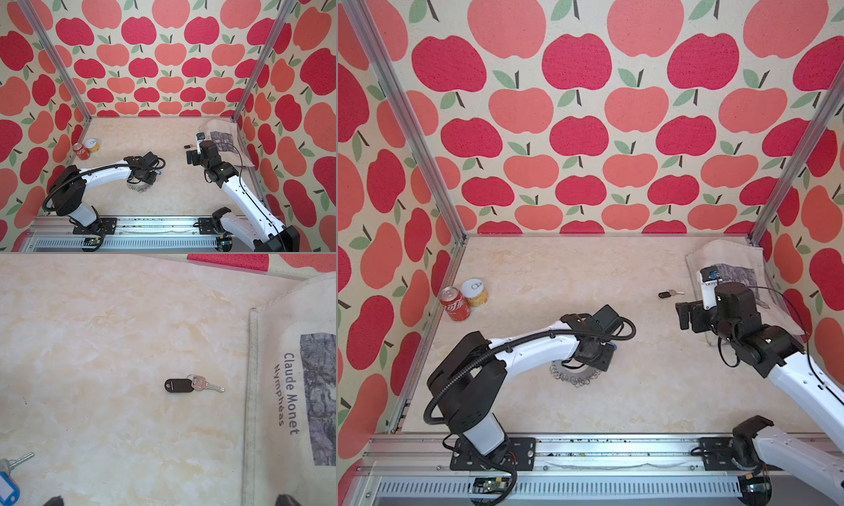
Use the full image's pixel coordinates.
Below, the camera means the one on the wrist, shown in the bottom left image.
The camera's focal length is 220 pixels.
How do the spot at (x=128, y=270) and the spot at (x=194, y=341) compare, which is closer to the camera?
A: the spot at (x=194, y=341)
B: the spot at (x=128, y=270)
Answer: A
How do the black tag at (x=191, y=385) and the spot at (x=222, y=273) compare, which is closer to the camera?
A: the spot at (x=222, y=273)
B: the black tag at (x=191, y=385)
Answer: B
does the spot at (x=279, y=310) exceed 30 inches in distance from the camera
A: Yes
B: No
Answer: B
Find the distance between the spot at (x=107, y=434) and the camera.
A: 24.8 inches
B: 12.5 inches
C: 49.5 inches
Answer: B
